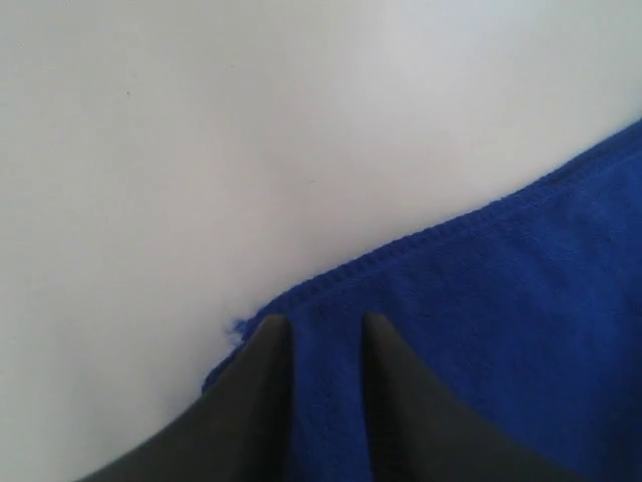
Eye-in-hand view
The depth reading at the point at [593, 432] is 17.1 cm.
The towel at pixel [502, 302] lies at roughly 17.7 cm from the camera.
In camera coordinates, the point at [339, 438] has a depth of 15.3 cm.
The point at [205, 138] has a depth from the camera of 18.6 cm.
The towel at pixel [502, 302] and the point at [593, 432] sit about 5.2 cm from each other.
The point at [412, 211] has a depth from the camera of 19.2 cm.
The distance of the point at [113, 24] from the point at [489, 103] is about 16.1 cm.
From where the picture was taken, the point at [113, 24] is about 19.7 cm away.
